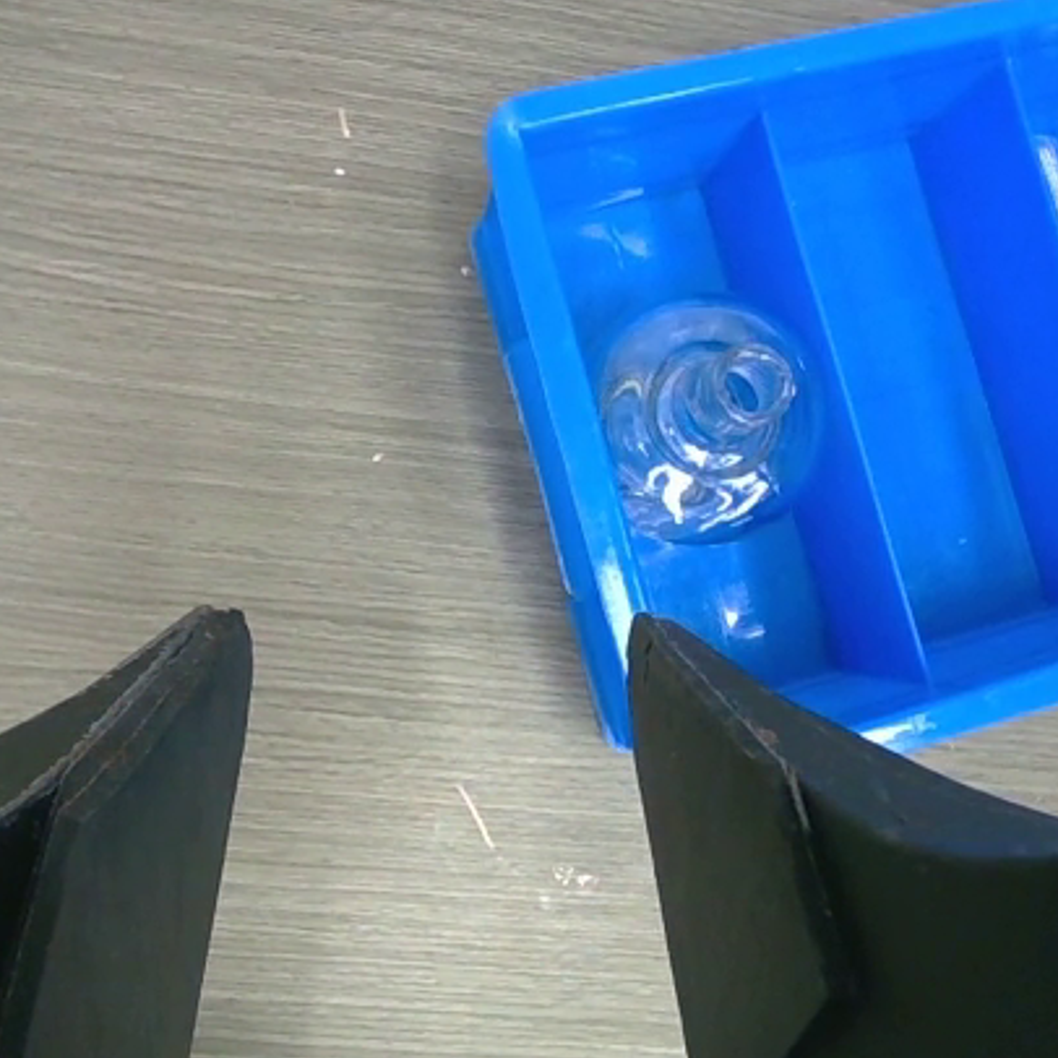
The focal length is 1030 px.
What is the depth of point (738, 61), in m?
0.28
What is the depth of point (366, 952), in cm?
33.5
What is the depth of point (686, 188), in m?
0.36
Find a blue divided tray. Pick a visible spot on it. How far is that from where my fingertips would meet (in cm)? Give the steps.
Where the fingertips would meet: at (435, 634), depth ≈ 14.9 cm
Blue divided tray: at (968, 574), depth ≈ 36.4 cm
Forward = object depth − fingertip depth = 36.4 − 14.9 = 21.5 cm
Right of the fingertips ≈ 18.5 cm
Down from the fingertips ≈ 0.5 cm
Total distance = √(forward² + right² + down²) = √(21.5² + 18.5² + 0.5²) = 28.4 cm
